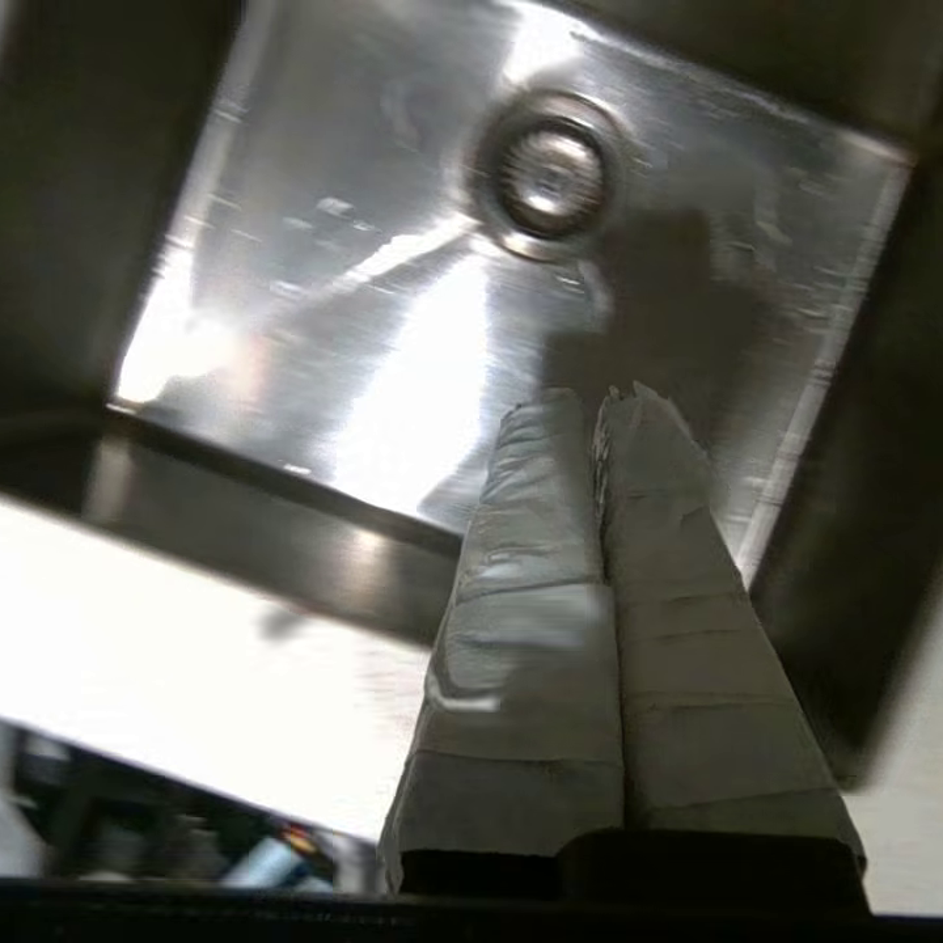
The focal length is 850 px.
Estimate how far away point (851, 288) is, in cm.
60.7
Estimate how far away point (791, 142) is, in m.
0.602
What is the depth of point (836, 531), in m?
0.549
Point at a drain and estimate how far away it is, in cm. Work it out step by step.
Pixel: (544, 181)
Edge pixels: (533, 256), (559, 95)
Apparent size = sqrt((559 - 533)^2 + (256 - 95)^2) = 163 px
Physical size ≈ 11.6 cm
Distance = focal length * physical size / apparent size = 850 * 11.6 / 163 = 60.5 cm
